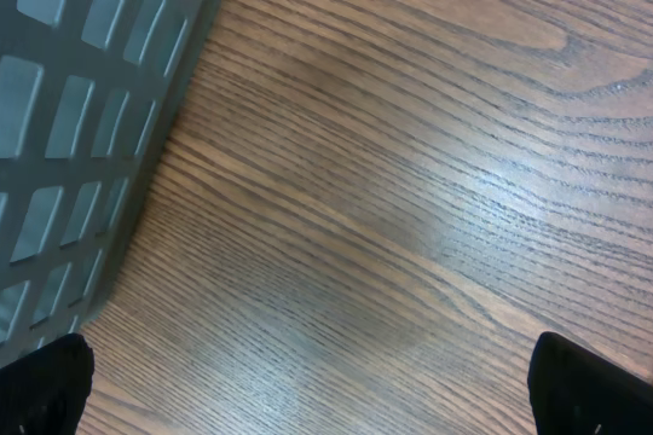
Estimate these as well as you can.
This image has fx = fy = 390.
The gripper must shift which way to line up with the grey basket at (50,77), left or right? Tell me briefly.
Left, judging by the image.
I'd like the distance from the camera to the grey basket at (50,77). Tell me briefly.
Roughly 122 millimeters from the viewpoint.
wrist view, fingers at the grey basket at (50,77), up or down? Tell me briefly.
Move the hand up.
